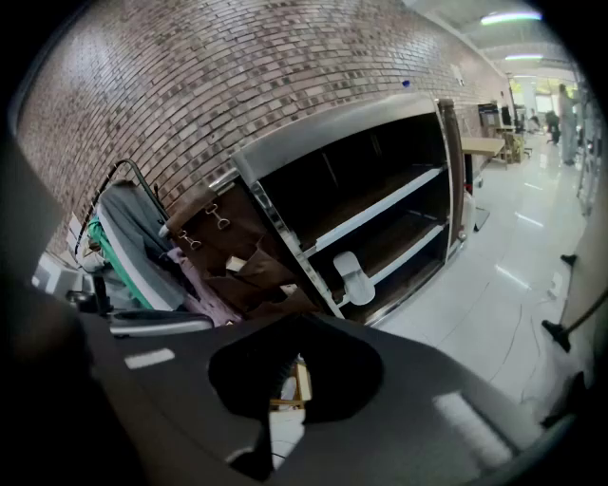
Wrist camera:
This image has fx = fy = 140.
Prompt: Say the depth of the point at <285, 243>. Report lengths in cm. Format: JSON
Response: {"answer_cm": 40.3}

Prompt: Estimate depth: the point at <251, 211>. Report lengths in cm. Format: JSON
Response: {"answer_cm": 35.1}

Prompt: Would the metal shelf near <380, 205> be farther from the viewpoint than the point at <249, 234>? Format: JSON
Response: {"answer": true}

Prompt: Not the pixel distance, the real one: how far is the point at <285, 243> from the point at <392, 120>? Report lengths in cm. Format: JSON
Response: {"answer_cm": 49.1}

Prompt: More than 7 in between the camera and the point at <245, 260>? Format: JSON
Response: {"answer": true}

